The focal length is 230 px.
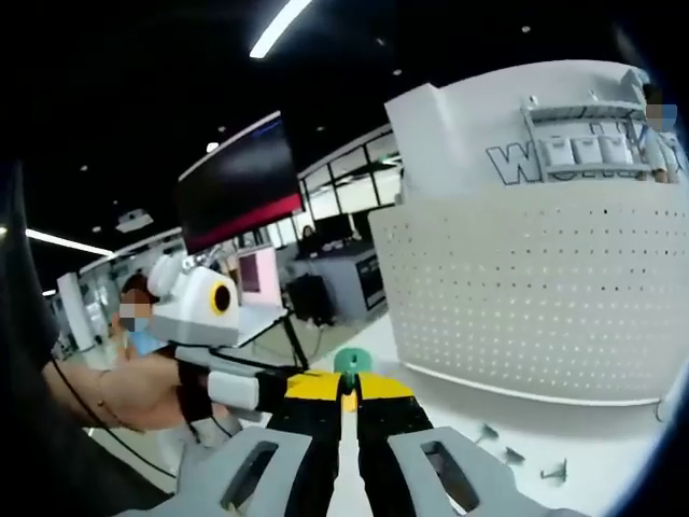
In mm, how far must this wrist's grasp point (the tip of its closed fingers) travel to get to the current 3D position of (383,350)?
516

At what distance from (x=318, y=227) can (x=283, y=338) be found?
152.3cm

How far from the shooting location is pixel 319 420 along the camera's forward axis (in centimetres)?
6.3

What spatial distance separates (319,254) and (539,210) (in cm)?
279.3

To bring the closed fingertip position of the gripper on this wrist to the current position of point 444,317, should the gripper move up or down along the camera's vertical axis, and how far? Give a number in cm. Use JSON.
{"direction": "down", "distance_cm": 3.8}

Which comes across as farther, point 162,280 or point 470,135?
point 470,135

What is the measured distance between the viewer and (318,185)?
195.73 inches

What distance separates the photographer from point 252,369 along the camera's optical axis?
0.409 ft

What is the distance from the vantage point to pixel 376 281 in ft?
8.336

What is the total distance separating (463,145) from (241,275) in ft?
8.803

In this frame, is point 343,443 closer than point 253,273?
Yes

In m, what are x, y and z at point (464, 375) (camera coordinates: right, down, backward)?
(0.238, 0.222, -0.387)

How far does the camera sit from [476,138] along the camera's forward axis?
2.048 m

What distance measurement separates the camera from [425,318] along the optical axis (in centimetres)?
42.4

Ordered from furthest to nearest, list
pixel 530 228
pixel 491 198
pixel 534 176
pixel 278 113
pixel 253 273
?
pixel 534 176, pixel 253 273, pixel 278 113, pixel 491 198, pixel 530 228

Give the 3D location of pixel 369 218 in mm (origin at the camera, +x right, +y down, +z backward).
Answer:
(43, -99, -453)

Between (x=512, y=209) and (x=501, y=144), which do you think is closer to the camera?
(x=512, y=209)

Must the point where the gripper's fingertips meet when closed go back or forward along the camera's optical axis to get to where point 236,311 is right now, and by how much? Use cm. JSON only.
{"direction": "forward", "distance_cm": 5.8}

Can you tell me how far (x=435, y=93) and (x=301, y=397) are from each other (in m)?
3.073

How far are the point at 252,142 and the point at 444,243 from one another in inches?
25.09

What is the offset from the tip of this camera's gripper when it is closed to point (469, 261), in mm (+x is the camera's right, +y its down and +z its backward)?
(178, -64, -193)

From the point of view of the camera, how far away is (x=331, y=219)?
123.20 inches

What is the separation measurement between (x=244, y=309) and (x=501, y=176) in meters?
2.737

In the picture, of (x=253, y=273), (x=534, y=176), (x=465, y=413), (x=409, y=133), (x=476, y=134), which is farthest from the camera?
(x=409, y=133)

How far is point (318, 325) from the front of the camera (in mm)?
2710

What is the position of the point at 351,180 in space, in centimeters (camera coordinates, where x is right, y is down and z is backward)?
(6.3, -170.4, -427.8)

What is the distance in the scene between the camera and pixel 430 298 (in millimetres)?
402
